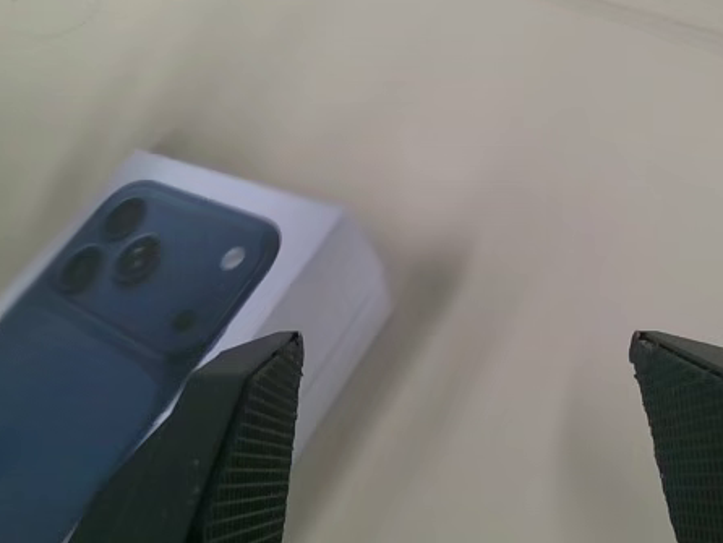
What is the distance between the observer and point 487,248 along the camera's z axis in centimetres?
17.0

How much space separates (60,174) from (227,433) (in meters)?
0.201

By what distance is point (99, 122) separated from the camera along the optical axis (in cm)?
24.8

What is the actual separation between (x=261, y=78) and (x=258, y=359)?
175 millimetres

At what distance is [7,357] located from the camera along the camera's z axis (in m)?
0.168

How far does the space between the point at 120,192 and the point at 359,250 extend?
74 millimetres

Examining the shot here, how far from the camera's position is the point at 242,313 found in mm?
151

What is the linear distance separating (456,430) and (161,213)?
0.097m

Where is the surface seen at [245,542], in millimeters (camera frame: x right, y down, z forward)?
(-13, 30, 69)

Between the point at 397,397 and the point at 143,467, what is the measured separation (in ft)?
0.320

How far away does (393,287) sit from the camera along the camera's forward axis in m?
0.172

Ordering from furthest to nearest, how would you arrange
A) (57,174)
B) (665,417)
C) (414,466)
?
(57,174) → (414,466) → (665,417)

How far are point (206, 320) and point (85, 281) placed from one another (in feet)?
0.137

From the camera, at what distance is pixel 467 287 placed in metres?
0.166

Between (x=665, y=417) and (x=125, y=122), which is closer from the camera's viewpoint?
(x=665, y=417)

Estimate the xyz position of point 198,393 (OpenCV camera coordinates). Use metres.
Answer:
(-0.019, 0.014, 0.075)

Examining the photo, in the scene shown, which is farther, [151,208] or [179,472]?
[151,208]

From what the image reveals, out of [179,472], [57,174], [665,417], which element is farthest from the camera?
[57,174]

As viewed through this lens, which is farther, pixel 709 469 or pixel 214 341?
pixel 214 341

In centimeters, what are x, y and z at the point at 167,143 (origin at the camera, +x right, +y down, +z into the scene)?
(-6.8, -4.5, 23.3)

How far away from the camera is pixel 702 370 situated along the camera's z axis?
0.075 m

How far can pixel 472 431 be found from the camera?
0.484 feet

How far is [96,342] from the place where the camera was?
162mm
